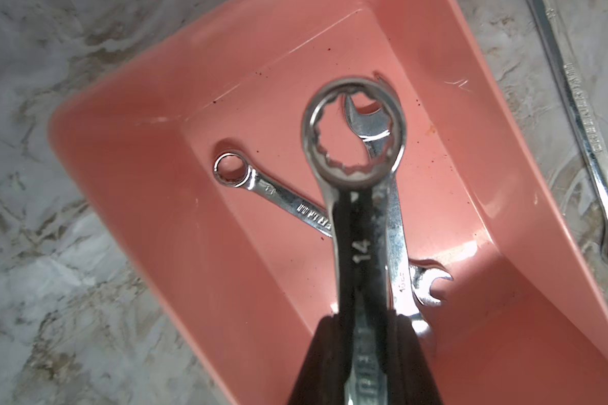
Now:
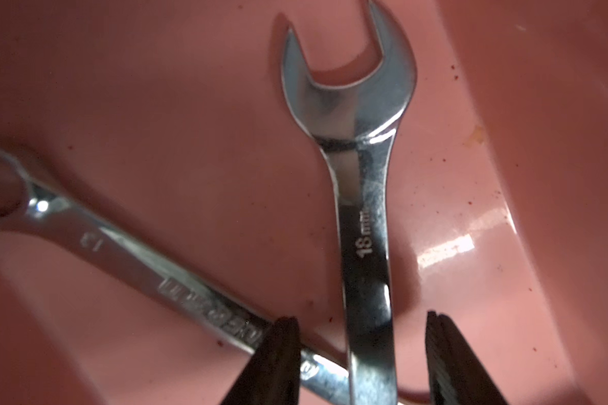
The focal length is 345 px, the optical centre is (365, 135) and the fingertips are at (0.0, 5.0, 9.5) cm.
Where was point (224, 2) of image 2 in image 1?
[318, 84]
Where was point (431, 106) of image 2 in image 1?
[410, 117]
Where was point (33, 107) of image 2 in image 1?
[242, 136]
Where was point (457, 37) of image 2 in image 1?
[417, 87]
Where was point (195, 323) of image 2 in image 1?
[311, 229]
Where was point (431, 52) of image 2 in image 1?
[407, 94]
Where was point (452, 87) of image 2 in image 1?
[418, 108]
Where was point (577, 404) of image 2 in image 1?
[500, 264]
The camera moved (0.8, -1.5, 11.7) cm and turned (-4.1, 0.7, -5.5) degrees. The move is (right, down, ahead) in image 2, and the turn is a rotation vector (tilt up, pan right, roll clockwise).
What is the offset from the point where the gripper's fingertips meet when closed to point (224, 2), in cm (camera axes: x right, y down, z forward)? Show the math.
Same point in image 1: (318, 84)
Lens distortion: small
Without the rotation = (318, 84) rotated by (4.1, -0.7, 5.5) degrees = (319, 54)
Shift in x = 319 - 224 = 95 px
Pixels from centre = 319 - 365 = -46 px
Depth = (focal length × move right - pixels from centre × move ahead) / shift = (345 × 0.8 - (-46) × 11.7) / 95 = (276 - (-538.2)) / 95 = 814.2 / 95 = 8.6 cm
Right of the camera ≈ -3.5 cm
Down from the camera ≈ -3.1 cm
Offset = (right, down, depth) - fingertips = (-3.5, -3.1, 8.6) - (0.0, 5.0, 9.5) = (-3.5, -8.1, -0.9) cm
Would closing now pinch that exact spot? no
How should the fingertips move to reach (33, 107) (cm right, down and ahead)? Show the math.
Same point in image 1: (242, 136)
Lens distortion: small
Without the rotation = (242, 136) rotated by (4.1, -0.7, 5.5) degrees = (238, 99)
Shift in x = 238 - 33 = 205 px
Pixels from centre = 238 - 365 = -127 px
Depth = (focal length × move right - pixels from centre × move ahead) / shift = (345 × 0.8 - (-127) × 11.7) / 205 = (276 - (-1485.9)) / 205 = 1761.9 / 205 = 8.6 cm
Right of the camera = (x - centre x) × depth / focal length = (33 - 365) × 8.6 / 345 = -8.3 cm
Down from the camera = (y - centre y) × depth / focal length = (107 - 135) × 8.6 / 345 = -0.7 cm
Offset = (right, down, depth) - fingertips = (-8.3, -0.7, 8.6) - (0.0, 5.0, 9.5) = (-8.3, -5.7, -0.9) cm
Would closing now pinch that exact spot? no
